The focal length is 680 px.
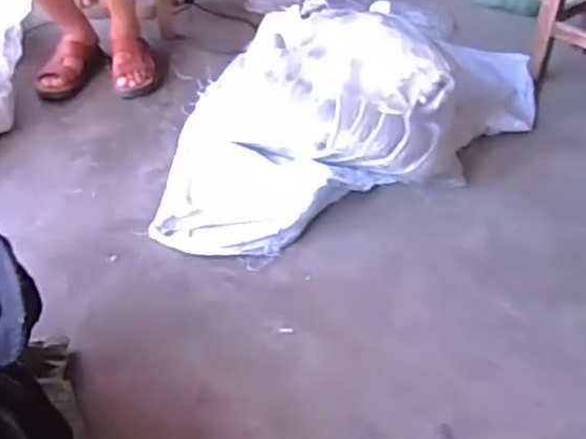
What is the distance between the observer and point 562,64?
6.429ft

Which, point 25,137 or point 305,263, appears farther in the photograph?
point 25,137

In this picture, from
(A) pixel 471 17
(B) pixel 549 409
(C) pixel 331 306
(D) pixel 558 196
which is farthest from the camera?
(A) pixel 471 17

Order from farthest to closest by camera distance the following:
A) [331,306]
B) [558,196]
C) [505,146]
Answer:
[505,146] > [558,196] > [331,306]

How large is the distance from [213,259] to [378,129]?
0.43 m

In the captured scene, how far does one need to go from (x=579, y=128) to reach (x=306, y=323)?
3.143 ft

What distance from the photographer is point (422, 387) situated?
112.1 centimetres

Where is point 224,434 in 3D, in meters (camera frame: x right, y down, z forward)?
(-0.101, 0.321, 1.023)

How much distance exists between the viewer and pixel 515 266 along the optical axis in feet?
4.29

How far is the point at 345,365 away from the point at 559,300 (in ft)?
1.42

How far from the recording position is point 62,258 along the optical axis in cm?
130.4

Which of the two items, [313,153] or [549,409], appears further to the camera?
[313,153]

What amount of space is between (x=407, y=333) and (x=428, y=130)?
0.47 m

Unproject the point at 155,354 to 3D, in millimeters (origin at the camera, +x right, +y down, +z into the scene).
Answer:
(-223, 220, 1126)

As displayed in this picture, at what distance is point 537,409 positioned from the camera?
1090 mm

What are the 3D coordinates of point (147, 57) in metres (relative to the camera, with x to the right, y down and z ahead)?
(-0.390, -0.435, 1.848)

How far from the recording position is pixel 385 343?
1.18 metres

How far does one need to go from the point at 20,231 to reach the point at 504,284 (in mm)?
945

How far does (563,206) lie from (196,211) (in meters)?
0.77

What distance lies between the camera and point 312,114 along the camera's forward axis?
1412mm

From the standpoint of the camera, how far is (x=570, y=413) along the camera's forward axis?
1.08m

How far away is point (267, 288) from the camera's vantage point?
4.104ft
